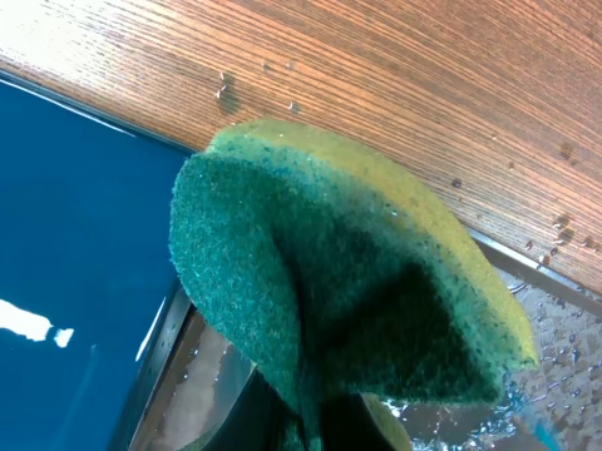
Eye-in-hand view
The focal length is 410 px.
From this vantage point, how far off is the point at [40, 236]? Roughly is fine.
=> It's about 8 inches away.
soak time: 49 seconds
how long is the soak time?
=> 49 seconds
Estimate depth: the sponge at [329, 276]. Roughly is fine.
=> Roughly 3 inches.
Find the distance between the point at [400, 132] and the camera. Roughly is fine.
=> I'd say 9 inches.
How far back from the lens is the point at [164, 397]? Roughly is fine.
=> Around 9 inches.
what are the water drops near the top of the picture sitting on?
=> the wood-grain surface
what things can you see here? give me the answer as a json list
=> ["green and yellow sponge", "dark gripper tips", "wood-grain surface", "glossy blue panel", "wet grey surface", "water drops"]
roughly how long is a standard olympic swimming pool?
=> an olympic swimming pool is 50 metres long.
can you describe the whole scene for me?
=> a dark gripper is pinching a folded sponge over a wet area. there's a wood-grain surface with some water drops across the top, and a shiny blue surface on the left. the bottom right looks grey and wet, like the inside of a sink or a tray.
